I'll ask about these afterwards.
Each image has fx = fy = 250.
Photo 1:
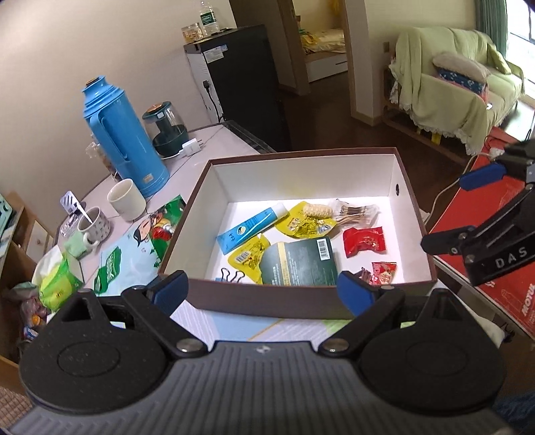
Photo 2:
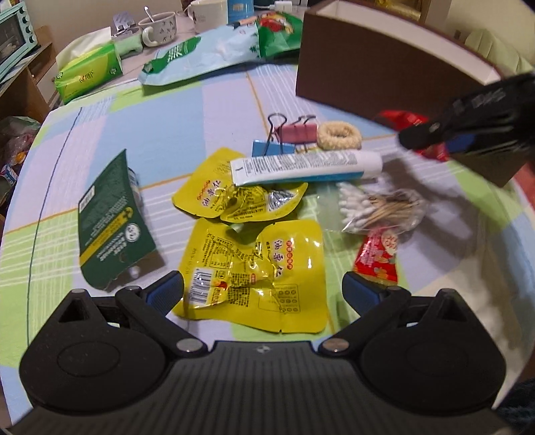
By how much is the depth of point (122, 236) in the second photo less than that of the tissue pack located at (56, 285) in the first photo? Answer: 25.4 centimetres
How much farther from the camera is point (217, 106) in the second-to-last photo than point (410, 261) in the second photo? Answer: 78.8 centimetres
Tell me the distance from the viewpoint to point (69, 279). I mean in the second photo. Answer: ~17.6 centimetres
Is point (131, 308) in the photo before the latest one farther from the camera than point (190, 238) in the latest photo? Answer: no
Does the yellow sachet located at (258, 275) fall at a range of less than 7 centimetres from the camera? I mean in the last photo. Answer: no
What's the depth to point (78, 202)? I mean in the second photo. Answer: ~22.0 centimetres
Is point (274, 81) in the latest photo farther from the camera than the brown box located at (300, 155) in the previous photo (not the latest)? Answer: no
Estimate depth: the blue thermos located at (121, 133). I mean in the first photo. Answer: ~51.4 centimetres
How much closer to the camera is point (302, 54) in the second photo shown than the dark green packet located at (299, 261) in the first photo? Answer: 11.3 centimetres
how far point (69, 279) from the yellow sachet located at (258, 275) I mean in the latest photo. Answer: ~18.0 centimetres
